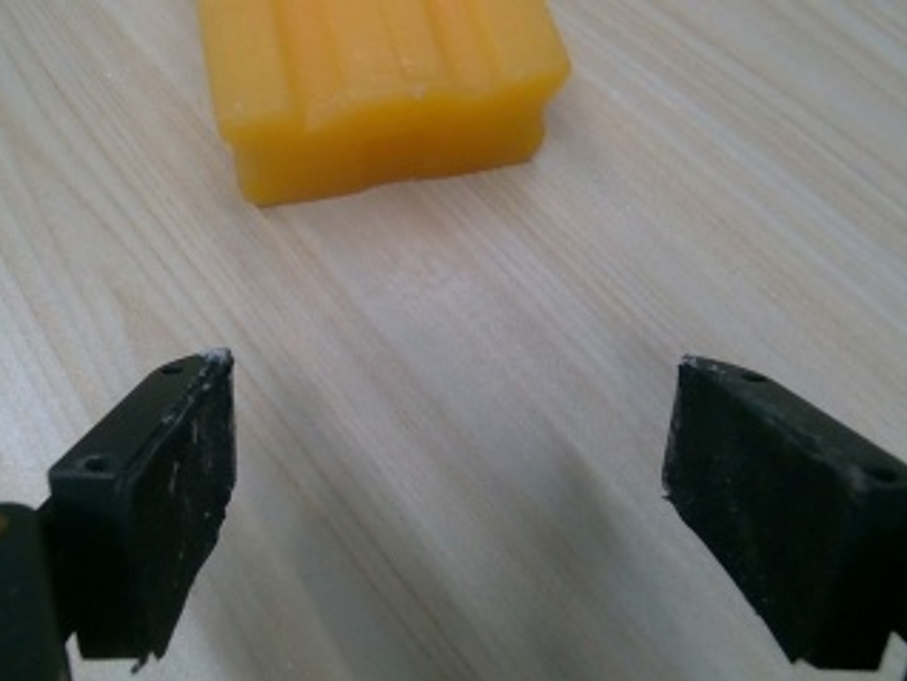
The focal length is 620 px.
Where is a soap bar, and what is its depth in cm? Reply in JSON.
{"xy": [386, 86], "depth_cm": 12.1}
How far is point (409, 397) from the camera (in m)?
0.129
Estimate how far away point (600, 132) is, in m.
0.154
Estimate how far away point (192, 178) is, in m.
0.147
